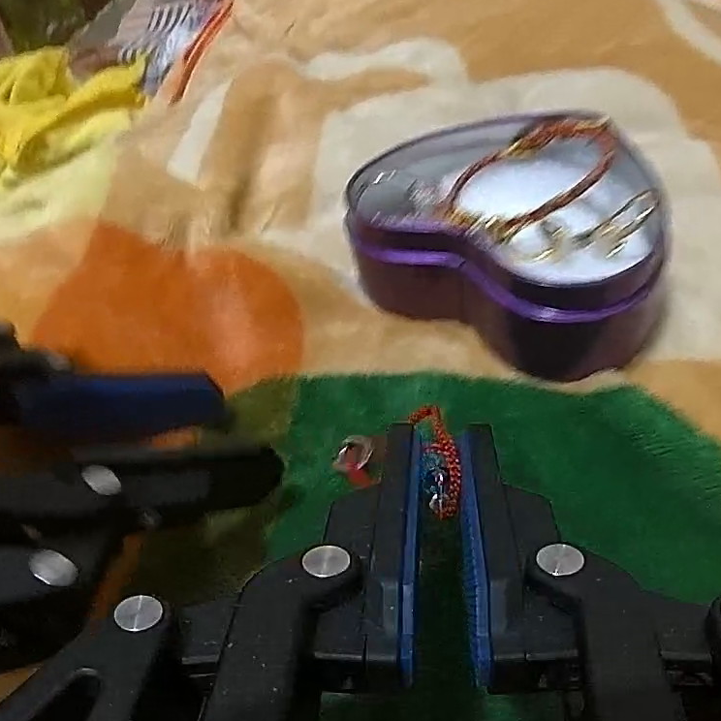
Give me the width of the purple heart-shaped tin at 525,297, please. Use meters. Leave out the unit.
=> 0.093
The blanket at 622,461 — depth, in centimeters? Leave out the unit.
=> 13.7
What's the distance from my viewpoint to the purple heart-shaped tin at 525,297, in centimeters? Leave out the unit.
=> 15.0
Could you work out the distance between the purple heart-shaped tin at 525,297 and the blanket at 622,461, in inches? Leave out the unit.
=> 1.9
